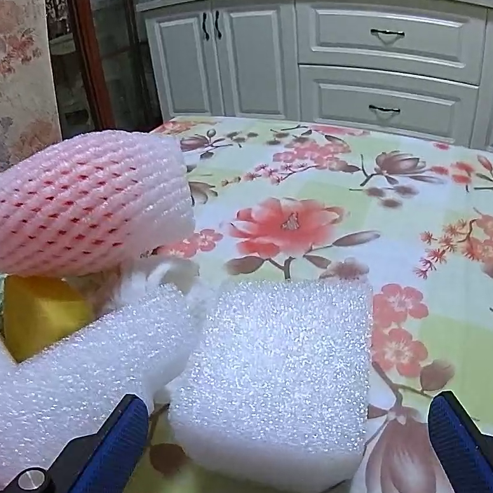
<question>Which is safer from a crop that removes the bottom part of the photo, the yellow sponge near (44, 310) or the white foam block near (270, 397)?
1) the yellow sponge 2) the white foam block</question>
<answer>1</answer>
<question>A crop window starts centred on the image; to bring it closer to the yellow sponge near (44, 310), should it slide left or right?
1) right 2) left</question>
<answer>2</answer>
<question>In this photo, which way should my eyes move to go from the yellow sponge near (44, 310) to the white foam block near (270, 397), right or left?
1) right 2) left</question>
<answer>1</answer>
